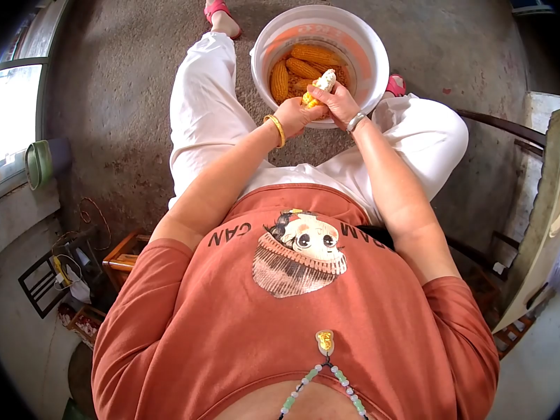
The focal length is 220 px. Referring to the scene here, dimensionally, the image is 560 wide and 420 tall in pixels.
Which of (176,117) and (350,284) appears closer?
(350,284)

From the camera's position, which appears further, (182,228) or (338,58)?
(338,58)

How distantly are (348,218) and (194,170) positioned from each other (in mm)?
295

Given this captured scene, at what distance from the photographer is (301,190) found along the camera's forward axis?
324mm

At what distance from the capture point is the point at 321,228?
0.233 meters

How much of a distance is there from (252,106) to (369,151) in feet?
1.785

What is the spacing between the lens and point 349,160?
422mm

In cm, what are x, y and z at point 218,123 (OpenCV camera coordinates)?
(-12.3, -17.1, 38.9)

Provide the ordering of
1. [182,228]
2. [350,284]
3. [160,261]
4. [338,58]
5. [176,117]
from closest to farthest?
1. [350,284]
2. [160,261]
3. [182,228]
4. [176,117]
5. [338,58]

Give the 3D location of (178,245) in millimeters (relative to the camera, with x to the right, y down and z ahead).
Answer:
(-130, 45, 253)

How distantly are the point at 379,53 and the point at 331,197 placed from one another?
37.1cm

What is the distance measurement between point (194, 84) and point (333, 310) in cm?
44.1

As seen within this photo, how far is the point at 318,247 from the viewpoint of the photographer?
217 mm

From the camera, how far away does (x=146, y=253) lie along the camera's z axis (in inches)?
9.24

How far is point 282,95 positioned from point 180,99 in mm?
334

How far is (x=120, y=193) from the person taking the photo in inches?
34.39

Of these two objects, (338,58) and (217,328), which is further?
(338,58)

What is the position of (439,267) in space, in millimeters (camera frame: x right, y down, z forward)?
(206, 74, 216)

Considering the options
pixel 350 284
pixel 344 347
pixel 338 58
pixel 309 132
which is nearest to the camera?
pixel 344 347

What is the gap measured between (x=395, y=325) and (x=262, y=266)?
13.2cm

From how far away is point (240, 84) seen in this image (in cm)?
68.8

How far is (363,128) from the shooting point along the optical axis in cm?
34.4

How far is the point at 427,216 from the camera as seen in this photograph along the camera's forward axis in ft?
0.915
